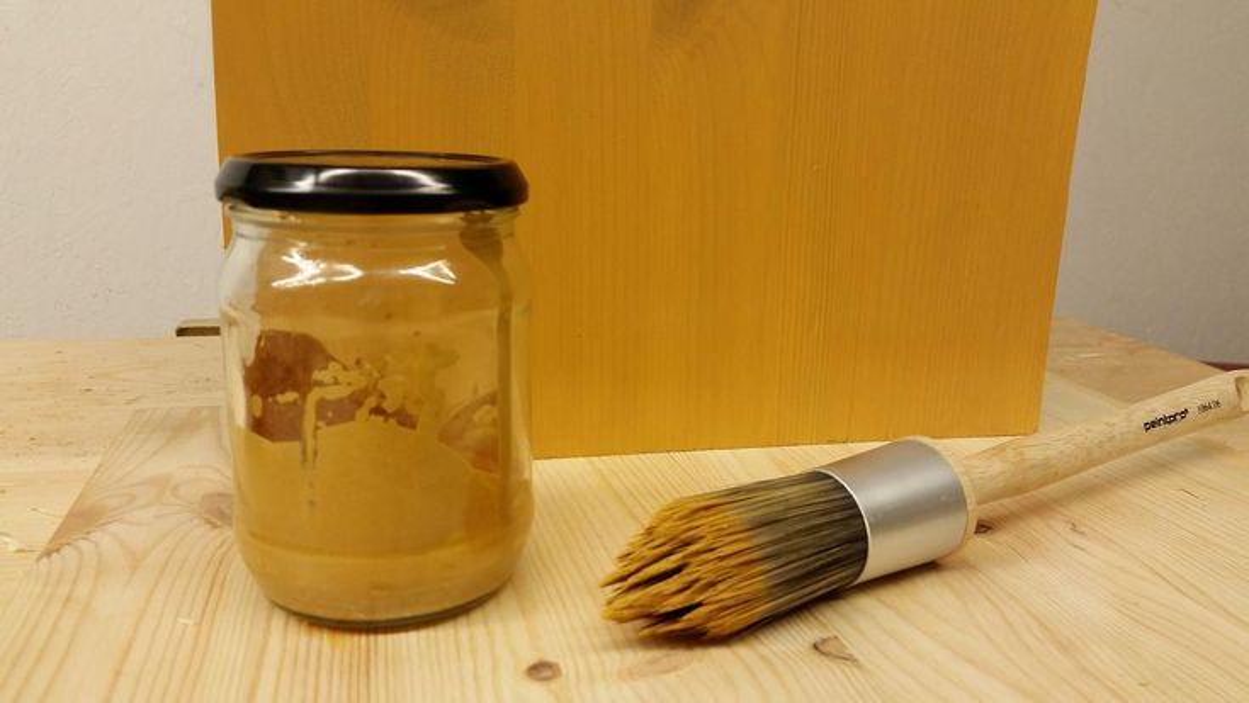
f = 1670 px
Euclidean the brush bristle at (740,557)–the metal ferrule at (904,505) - 2.4 in
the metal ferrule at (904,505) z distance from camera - 18.7 in
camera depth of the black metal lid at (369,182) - 16.2 in
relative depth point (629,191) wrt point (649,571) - 4.7 in
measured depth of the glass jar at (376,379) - 16.9 in
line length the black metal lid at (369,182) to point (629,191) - 6.5 in
